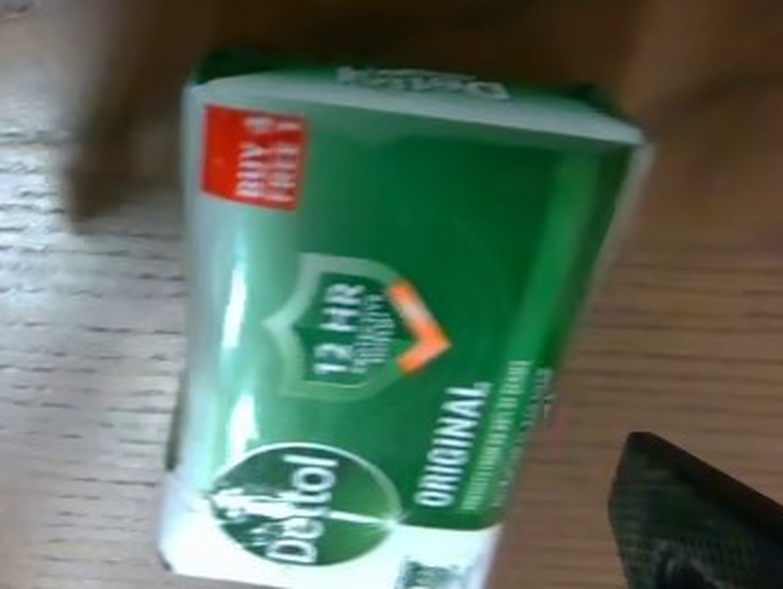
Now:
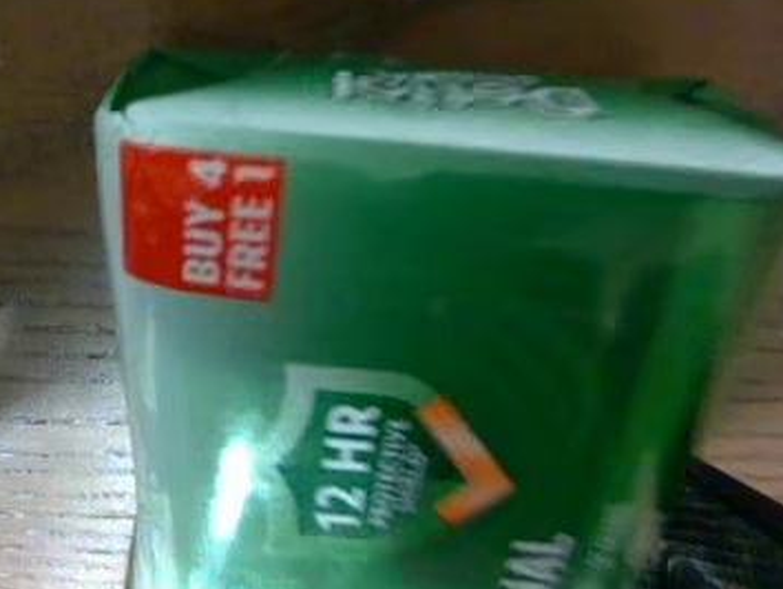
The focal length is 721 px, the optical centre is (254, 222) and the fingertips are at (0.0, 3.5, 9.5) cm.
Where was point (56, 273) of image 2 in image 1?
[131, 209]
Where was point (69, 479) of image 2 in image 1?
[122, 378]
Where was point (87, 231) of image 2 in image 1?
[160, 177]
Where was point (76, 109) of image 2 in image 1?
[159, 88]
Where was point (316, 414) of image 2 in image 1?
[320, 289]
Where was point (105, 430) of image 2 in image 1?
[152, 338]
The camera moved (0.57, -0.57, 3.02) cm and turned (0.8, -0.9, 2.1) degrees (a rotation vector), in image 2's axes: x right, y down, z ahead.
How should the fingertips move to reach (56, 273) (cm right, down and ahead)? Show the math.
Same point in image 1: (131, 209)
Lens distortion: small
With the camera's turn undone = (131, 209) rotated by (-0.8, 0.9, -2.1) degrees = (142, 223)
Parallax in x = 142 − 56 = 86 px
Pixels from centre = 142 − 254 = -112 px
Depth = (focal length × move right − pixels from centre × move ahead) ÷ parallax = (721 × 0.57 − (-112) × 3.02) ÷ 86 = (410.97 − (-338.24)) ÷ 86 = 749.21 ÷ 86 = 8.7 cm
Right of the camera = (x − centre x) × depth ÷ focal length = (56 − 254) × 8.7 ÷ 721 = -2.4 cm
Down from the camera = (y − centre y) × depth ÷ focal length = (273 − 222) × 8.7 ÷ 721 = 0.6 cm
Offset = (right, down, depth) − fingertips = (-2.4, 0.6, 8.7) − (0.0, 3.5, 9.5) = (-2.4, -2.9, -0.8) cm
Between the fingers? no
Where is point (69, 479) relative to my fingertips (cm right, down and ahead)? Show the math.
Same point in image 1: (122, 378)
Lens distortion: small
With the camera's turn undone = (122, 378) rotated by (-0.8, 0.9, -2.1) degrees = (139, 393)
Parallax in y = 393 − 479 = -86 px
Pixels from centre = 393 − 222 = 171 px
Depth = (focal length × move down − pixels from centre × move ahead) ÷ parallax = (721 × (-0.57) − 171 × 3.02) ÷ (-86) = (-410.97 − 516.42) ÷ (-86) = -927.39 ÷ (-86) = 10.8 cm
Right of the camera = (x − centre x) × depth ÷ focal length = (69 − 254) × 10.8 ÷ 721 = -2.8 cm
Down from the camera = (y − centre y) × depth ÷ focal length = (479 − 222) × 10.8 ÷ 721 = 3.8 cm
Offset = (right, down, depth) − fingertips = (-2.8, 3.8, 10.8) − (0.0, 3.5, 9.5) = (-2.8, 0.3, 1.3) cm
Between the fingers? maybe
